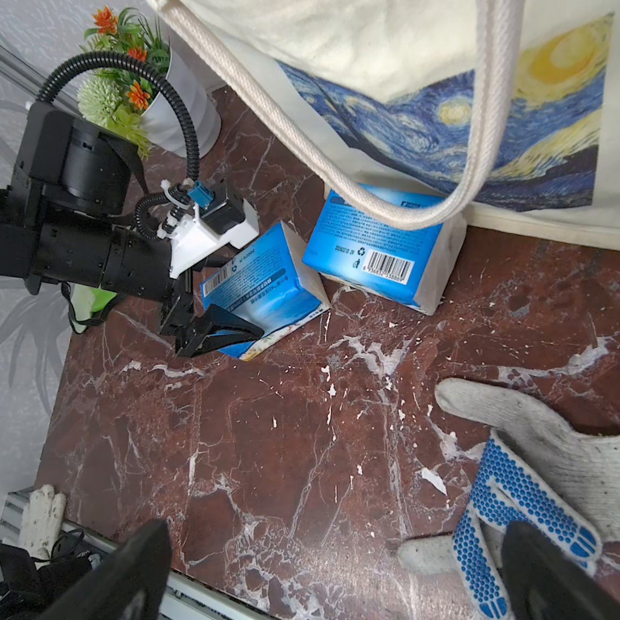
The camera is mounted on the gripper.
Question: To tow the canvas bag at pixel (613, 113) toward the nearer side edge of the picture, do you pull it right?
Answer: Yes.

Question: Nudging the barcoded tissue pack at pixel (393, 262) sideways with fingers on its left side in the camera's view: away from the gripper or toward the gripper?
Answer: Away from the gripper.

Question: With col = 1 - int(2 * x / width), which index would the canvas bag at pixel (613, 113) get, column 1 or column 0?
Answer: Column 0.

